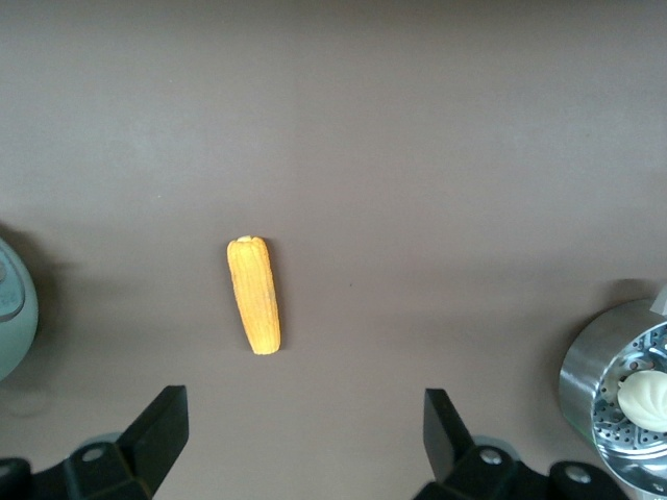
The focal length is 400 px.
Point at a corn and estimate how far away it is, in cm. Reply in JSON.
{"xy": [255, 296], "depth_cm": 49.9}
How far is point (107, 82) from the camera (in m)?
0.503
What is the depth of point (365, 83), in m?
0.500
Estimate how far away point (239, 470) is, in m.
0.586
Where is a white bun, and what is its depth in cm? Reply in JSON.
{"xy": [641, 394], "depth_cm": 52.5}
